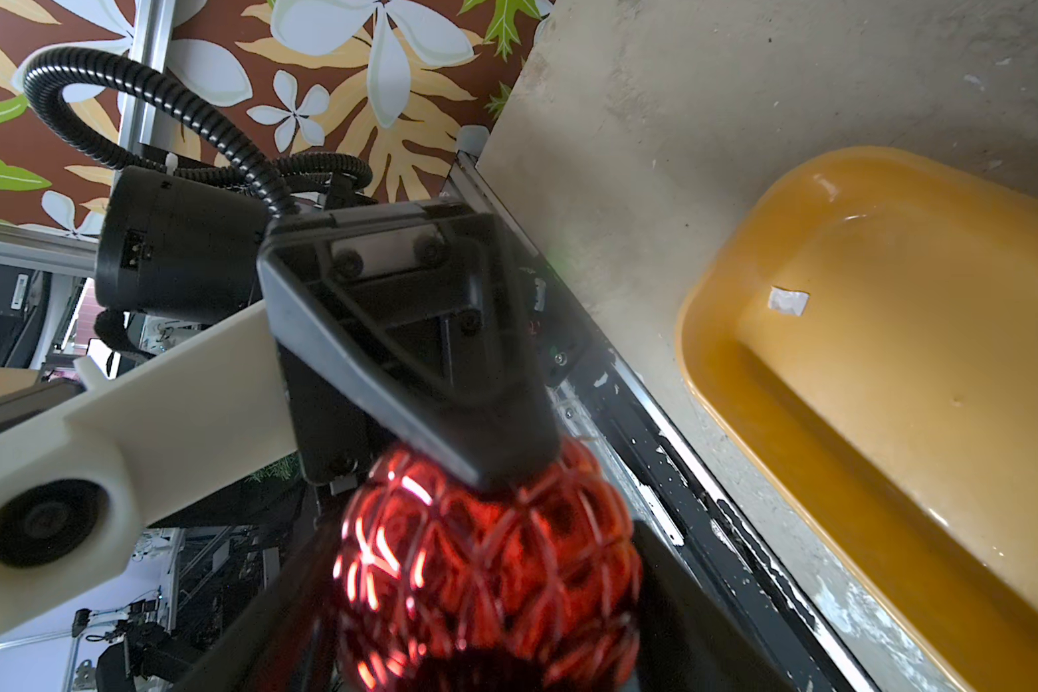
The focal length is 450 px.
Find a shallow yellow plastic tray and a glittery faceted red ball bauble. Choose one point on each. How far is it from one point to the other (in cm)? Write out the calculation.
Shallow yellow plastic tray: at (922, 405), depth ~ 25.0 cm
Glittery faceted red ball bauble: at (488, 590), depth ~ 6.4 cm
Offset across the image ~ 24.8 cm
Depth offset = 25.0 - 6.4 = 18.6 cm
Distance = sqrt(offset across the image**2 + depth offset**2) = sqrt(24.8**2 + 18.6**2) = 31.0 cm
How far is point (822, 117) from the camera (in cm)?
31.5
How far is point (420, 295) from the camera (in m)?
0.117
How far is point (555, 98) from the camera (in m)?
0.552
